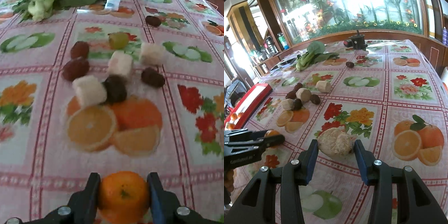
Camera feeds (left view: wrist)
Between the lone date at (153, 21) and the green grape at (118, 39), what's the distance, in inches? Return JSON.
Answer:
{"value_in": 4.3}
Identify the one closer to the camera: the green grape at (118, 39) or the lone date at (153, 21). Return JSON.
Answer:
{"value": "green grape"}
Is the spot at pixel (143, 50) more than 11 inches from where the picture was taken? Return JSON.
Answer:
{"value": false}
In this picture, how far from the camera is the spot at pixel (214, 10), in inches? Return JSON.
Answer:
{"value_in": 14.9}
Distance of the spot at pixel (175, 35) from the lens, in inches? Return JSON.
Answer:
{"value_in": 10.4}
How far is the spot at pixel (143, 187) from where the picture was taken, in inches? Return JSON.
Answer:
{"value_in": 3.8}
